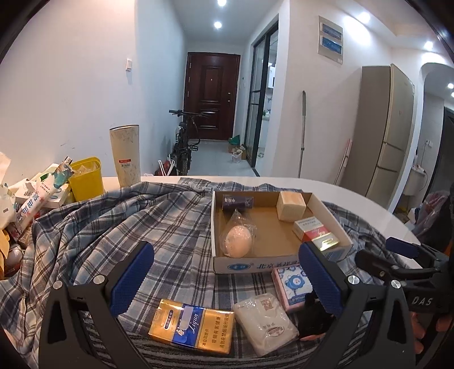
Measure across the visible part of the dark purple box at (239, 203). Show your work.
True span ≈ 5.0 cm
Opposite edges: (222, 203), (253, 204)
Span in the image = √((253 − 222)² + (204 − 203)²) = 31 px
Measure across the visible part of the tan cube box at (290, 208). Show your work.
True span ≈ 6.5 cm
Opposite edges: (289, 222), (293, 191)
Span in the image = √((293 − 289)² + (222 − 191)²) = 31 px
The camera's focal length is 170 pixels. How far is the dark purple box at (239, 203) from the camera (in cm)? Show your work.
Depth = focal length × true span ÷ span in the image = 170 × 5.0 ÷ 31 = 27.4 cm
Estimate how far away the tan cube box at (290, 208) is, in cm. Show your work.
Depth = focal length × true span ÷ span in the image = 170 × 6.5 ÷ 31 = 35.6 cm
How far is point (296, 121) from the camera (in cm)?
140.4
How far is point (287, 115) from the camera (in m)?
1.373
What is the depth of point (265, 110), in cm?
234.1
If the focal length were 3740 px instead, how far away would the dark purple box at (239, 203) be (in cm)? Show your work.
Depth = focal length × true span ÷ span in the image = 3740 × 5.0 ÷ 31 = 603.2 cm
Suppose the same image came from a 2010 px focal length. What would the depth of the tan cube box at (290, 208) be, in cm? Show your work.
Depth = focal length × true span ÷ span in the image = 2010 × 6.5 ÷ 31 = 421.5 cm
